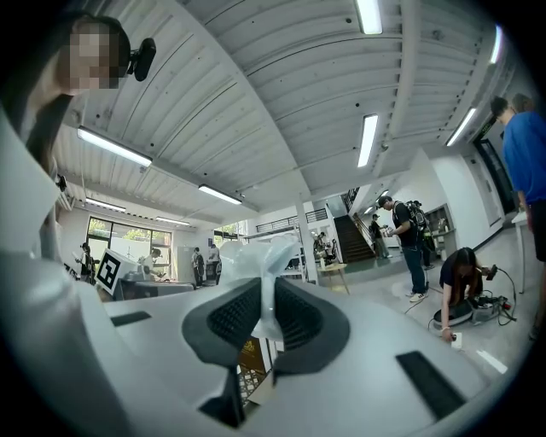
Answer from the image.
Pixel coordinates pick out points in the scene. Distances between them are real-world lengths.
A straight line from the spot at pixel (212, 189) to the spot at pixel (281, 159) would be 1.50 meters long.
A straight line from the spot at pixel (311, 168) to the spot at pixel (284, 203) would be 1.61 meters long.
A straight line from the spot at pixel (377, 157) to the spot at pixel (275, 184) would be 2.64 meters long.
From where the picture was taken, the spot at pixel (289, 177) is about 3.01 meters away.
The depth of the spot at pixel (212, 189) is 2.43 meters.
